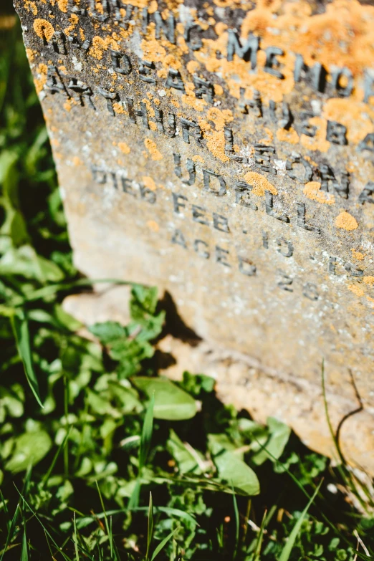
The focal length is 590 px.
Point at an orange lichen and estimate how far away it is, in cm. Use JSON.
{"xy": [217, 132], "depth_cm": 55.5}
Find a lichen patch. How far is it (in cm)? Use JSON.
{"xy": [259, 184], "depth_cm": 56.7}
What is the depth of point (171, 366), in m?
0.764
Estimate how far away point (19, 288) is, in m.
0.845
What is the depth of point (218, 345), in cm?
76.8
